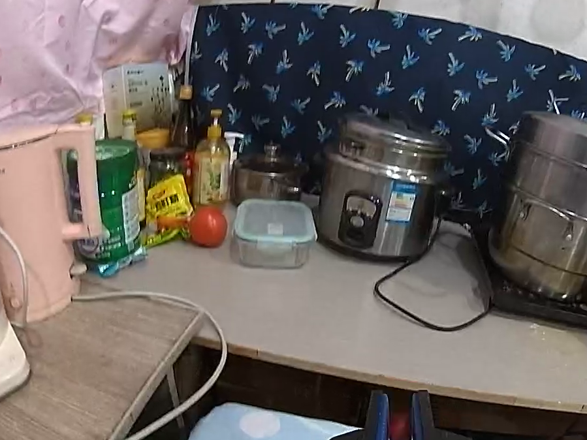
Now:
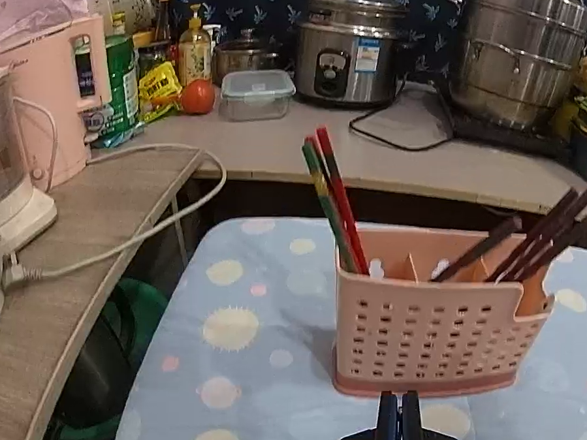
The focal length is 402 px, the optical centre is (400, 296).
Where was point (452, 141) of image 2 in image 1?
[488, 315]
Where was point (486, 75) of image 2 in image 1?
[531, 237]
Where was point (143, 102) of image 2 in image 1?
[149, 218]
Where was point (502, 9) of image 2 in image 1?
[556, 160]
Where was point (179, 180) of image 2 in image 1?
[172, 356]
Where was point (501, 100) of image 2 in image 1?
[545, 268]
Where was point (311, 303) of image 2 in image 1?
out of view
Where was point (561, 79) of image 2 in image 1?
out of view
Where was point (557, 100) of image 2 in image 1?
out of view
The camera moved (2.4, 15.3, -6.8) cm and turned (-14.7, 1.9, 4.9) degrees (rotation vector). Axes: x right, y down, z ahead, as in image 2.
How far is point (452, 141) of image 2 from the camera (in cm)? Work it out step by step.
In image 1: (488, 315)
Lens distortion: too large to triangulate
Depth by eye ≈ 78.3 cm
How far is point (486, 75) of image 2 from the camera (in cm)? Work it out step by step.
In image 1: (531, 237)
Lens distortion: too large to triangulate
Depth by eye ≈ 71.0 cm
